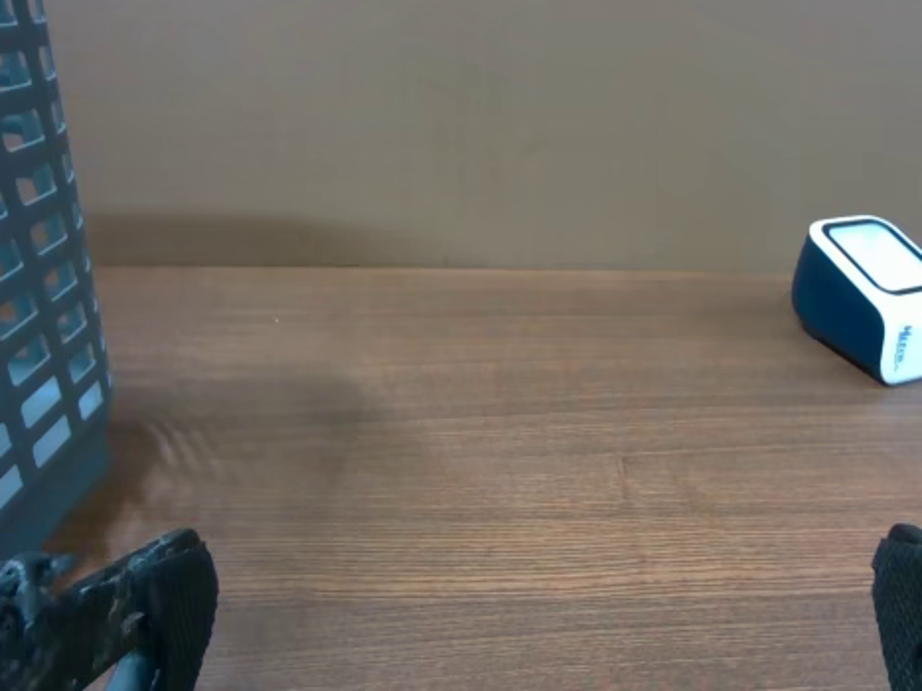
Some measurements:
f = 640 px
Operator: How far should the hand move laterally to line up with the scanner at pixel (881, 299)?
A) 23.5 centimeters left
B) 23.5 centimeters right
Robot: B)
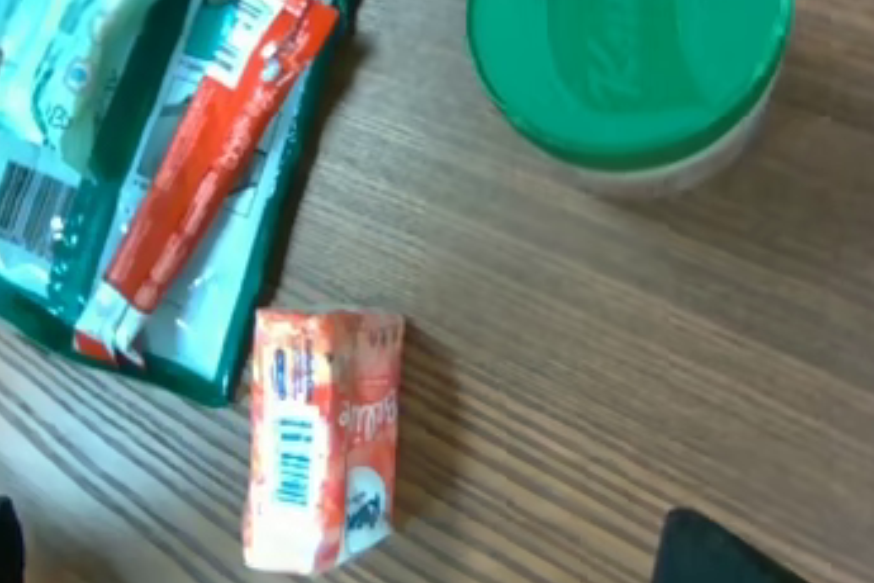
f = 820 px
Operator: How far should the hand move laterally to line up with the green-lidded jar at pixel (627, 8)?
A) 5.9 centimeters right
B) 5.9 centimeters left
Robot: A)
